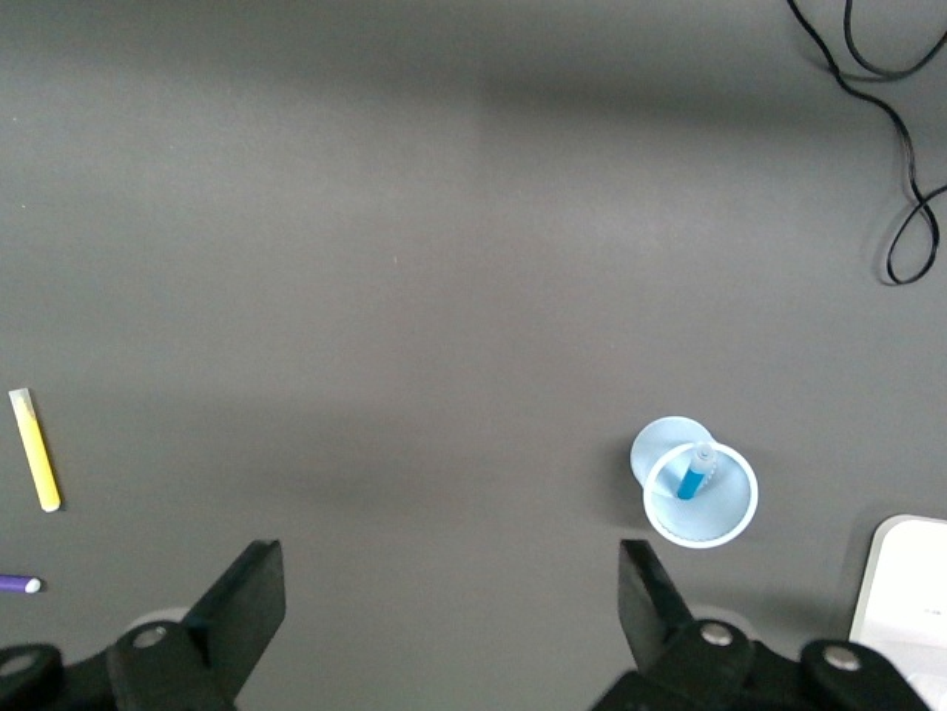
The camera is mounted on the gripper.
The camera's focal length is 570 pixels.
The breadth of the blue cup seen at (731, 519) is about 12.2 cm.
